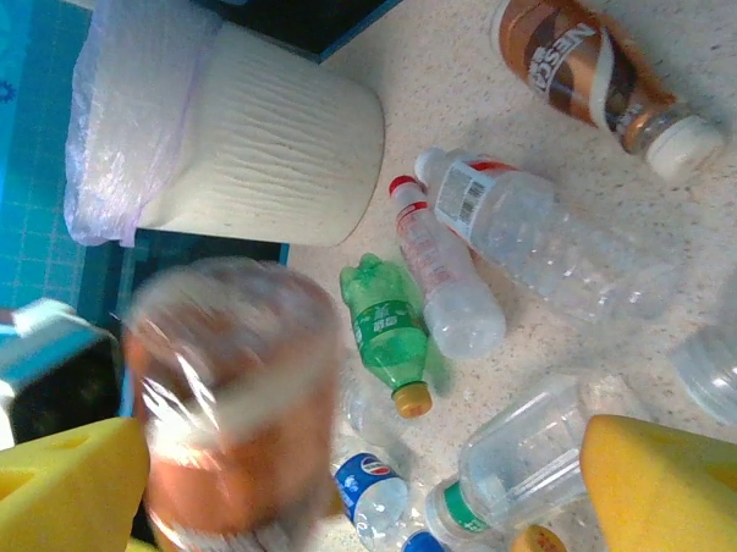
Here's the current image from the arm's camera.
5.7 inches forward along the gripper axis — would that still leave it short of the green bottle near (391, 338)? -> yes
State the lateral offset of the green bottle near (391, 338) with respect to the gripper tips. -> right 1.1 inches
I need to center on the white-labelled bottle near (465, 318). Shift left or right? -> right
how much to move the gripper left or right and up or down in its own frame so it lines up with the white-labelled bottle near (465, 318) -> right 2.8 inches, down 4.0 inches
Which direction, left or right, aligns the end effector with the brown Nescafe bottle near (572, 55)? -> right
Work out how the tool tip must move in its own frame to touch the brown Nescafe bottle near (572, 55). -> right 4.8 inches, up 2.3 inches, forward 9.1 inches
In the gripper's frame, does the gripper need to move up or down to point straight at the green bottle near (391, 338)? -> down
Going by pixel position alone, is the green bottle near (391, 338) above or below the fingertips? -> above
